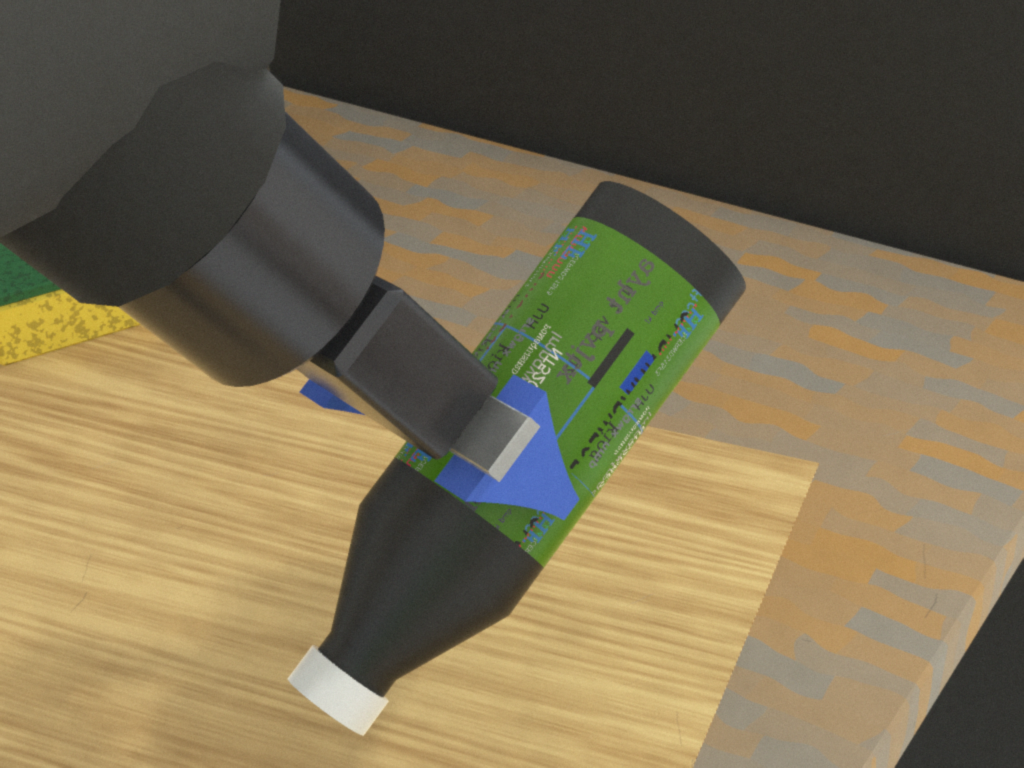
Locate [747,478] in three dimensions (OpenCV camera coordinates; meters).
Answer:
(0.102, 0.041, 0.723)

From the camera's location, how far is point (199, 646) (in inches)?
24.69

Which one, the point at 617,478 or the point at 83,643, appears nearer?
the point at 83,643

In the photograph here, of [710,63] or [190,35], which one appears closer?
[190,35]

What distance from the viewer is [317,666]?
20.32 inches

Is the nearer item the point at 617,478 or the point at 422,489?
the point at 422,489

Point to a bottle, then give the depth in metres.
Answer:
(602, 391), 0.515 metres

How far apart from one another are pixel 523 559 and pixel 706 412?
27.2 cm

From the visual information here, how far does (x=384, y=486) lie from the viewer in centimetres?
52.1

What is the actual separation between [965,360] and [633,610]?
25.9cm

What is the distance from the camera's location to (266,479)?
72.0cm

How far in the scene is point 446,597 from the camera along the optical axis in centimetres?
50.8

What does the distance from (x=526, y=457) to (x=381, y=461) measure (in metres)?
0.260

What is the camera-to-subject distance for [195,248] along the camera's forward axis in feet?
1.330

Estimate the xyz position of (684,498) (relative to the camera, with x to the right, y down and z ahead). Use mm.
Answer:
(74, 49, 710)

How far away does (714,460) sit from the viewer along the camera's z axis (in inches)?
28.93

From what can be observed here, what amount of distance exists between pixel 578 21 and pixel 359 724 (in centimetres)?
56.1

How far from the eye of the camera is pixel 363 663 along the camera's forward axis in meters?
0.516
